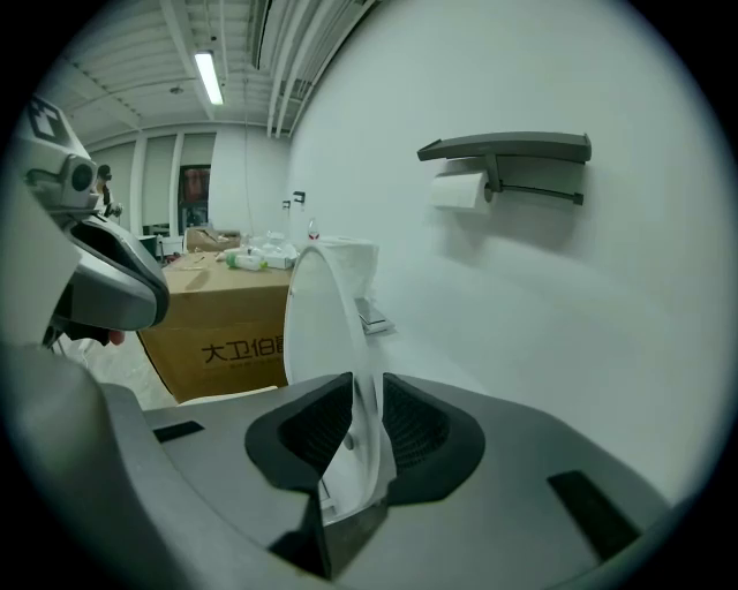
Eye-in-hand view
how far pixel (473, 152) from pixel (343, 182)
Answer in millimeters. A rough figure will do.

It's about 732 mm.

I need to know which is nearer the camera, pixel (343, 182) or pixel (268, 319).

Pixel (268, 319) is in front.

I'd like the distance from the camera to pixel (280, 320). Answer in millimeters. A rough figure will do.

The depth is 555 mm.

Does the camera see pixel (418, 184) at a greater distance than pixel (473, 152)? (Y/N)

Y.

